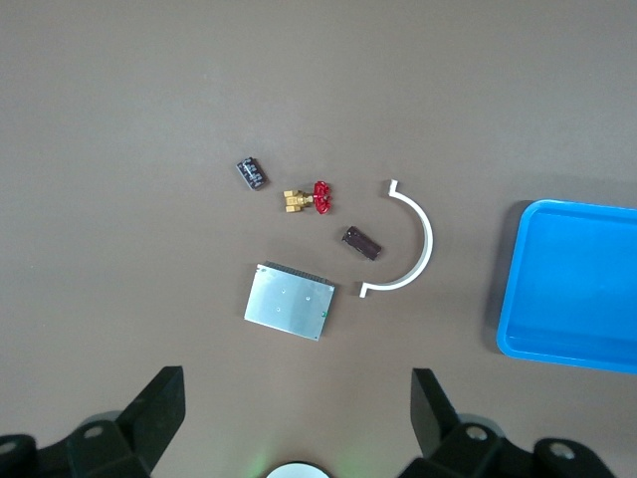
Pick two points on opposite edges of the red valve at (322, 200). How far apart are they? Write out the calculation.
Physical size ≈ 4.9 cm
Edges: (322, 181), (322, 213)
Size in pixels = 213 − 181 = 32 px
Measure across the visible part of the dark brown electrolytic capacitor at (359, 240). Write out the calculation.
Physical size ≈ 6.4 cm
Edges: (347, 232), (379, 254)
Size in pixels = √((379 − 347)² + (254 − 232)²) = 39 px
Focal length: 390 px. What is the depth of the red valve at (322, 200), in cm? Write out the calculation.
Distance = focal length × physical size / size in pixels = 390 × 4.9 / 32 = 59.7 cm
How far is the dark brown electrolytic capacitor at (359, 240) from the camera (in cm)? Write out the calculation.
Distance = focal length × physical size / size in pixels = 390 × 6.4 / 39 = 64.0 cm
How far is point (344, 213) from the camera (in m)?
0.643
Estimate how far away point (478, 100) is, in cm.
60.0
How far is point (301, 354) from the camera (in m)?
0.688
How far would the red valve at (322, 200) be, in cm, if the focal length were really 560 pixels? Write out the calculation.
Distance = focal length × physical size / size in pixels = 560 × 4.9 / 32 = 85.8 cm
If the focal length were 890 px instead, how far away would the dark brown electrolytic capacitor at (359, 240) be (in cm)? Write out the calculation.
Distance = focal length × physical size / size in pixels = 890 × 6.4 / 39 = 146.1 cm
